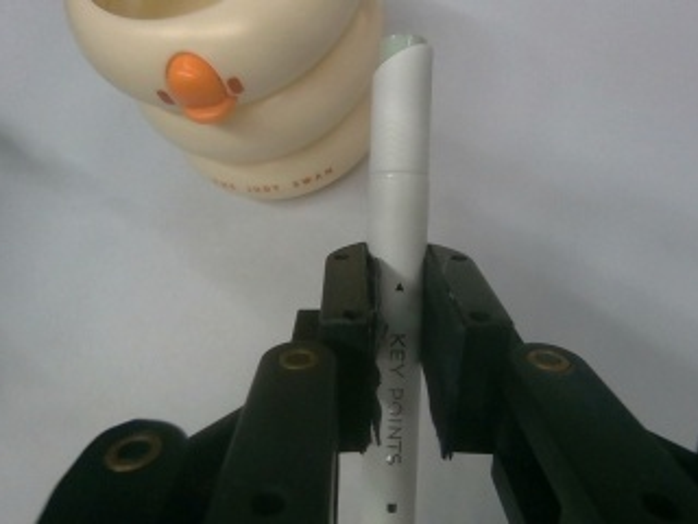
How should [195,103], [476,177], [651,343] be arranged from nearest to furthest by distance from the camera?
[195,103] < [651,343] < [476,177]

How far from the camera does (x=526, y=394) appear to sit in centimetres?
6.3

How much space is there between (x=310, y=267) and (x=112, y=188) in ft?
0.391

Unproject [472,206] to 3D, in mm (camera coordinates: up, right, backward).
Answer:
(24, 52, -202)

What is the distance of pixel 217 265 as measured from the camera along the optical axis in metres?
0.218

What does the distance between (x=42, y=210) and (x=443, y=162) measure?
0.209m

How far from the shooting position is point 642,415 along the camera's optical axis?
0.164 meters

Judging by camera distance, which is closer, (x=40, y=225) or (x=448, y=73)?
(x=448, y=73)

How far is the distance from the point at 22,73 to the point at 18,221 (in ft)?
0.342

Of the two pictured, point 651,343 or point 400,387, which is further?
point 651,343

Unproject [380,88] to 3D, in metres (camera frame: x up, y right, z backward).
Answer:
(0.031, 0.006, -0.084)

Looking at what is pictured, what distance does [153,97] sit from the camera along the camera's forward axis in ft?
0.475

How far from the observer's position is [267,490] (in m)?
0.046

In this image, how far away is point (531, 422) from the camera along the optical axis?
0.197 feet

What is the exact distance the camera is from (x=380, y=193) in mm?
85

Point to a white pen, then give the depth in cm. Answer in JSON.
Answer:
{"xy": [400, 219], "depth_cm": 8.4}

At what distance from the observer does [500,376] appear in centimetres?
7.1

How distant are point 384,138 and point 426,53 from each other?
0.017 metres
